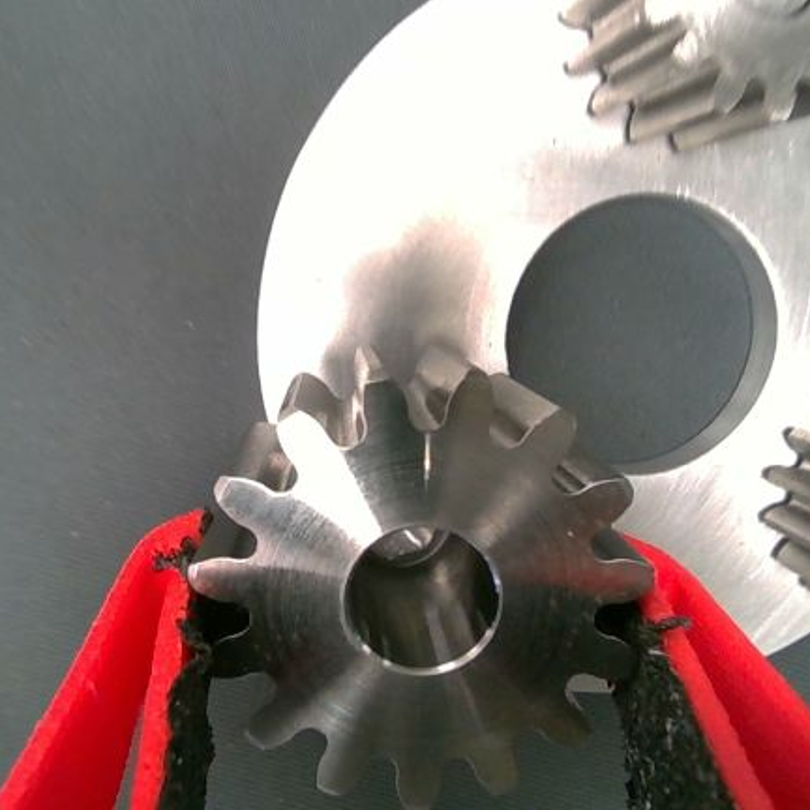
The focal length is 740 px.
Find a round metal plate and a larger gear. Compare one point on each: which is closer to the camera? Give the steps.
Round metal plate: pixel (456, 149), depth ≈ 12.5 cm
Larger gear: pixel (422, 585), depth ≈ 8.2 cm
Comparison: 8.2 < 12.5
Closer: larger gear
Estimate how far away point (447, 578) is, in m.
0.08
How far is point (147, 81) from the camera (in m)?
0.13
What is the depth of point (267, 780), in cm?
14.7
